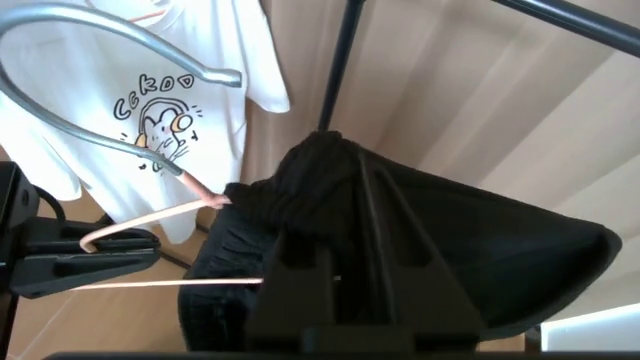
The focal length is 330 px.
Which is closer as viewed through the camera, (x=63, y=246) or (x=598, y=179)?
(x=63, y=246)

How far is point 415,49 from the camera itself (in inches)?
26.44

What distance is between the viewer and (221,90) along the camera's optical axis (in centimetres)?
72.2

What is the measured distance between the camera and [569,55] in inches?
21.78

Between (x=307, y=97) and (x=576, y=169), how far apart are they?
655mm

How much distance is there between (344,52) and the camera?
40.7cm

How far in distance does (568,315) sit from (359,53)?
1.243 metres

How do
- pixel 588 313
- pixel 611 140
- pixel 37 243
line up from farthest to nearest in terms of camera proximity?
pixel 588 313 > pixel 611 140 > pixel 37 243

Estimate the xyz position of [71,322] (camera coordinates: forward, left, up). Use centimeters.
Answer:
(113.6, 86.4, -49.4)

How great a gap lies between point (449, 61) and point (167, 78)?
560 millimetres

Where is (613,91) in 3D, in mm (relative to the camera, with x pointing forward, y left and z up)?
(561, -513, 156)

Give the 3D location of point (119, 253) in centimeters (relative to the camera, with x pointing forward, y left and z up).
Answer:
(22.9, 14.0, -5.1)

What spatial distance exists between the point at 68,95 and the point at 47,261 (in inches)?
16.37

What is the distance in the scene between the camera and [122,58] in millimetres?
536

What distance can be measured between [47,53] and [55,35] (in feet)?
0.094

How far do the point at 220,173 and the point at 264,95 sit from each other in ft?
0.975

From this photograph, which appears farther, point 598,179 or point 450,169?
point 450,169

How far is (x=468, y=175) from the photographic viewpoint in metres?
0.860

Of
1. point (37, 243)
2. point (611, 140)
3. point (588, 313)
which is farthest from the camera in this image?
point (588, 313)

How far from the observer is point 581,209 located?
0.792m

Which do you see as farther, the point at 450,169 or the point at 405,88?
the point at 450,169

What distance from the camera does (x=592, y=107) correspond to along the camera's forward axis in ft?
1.954

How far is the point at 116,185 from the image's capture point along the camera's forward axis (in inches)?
26.74
